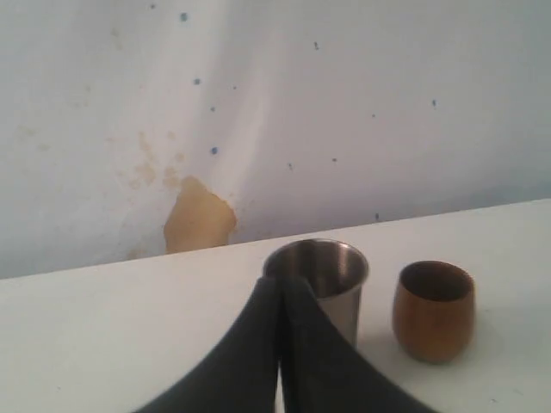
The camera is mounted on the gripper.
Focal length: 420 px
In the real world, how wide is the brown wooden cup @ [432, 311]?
73 millimeters

